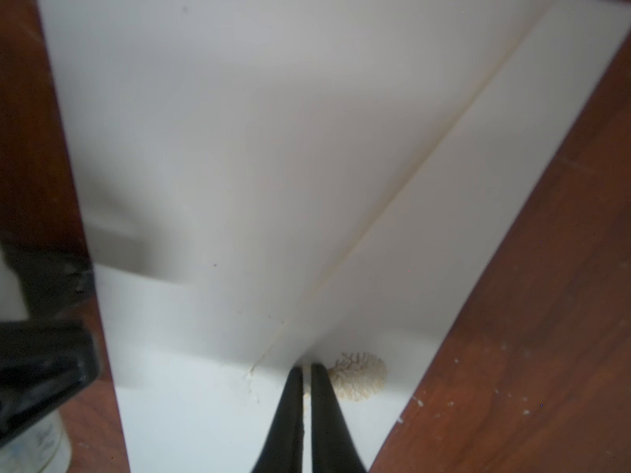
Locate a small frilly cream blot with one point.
<361, 375>

